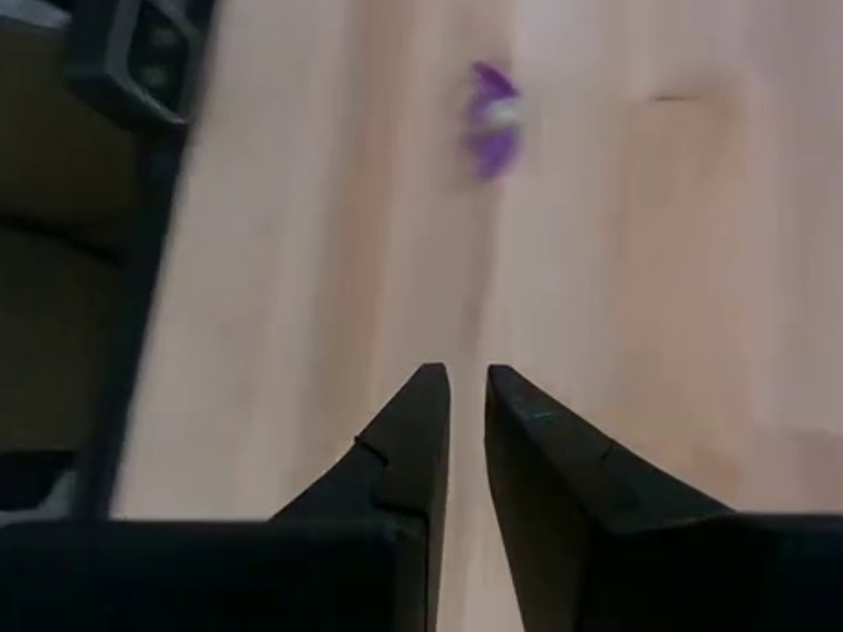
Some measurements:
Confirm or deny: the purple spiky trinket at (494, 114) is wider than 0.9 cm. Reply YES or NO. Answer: YES
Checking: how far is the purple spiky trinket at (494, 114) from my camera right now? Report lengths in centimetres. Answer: 24.2
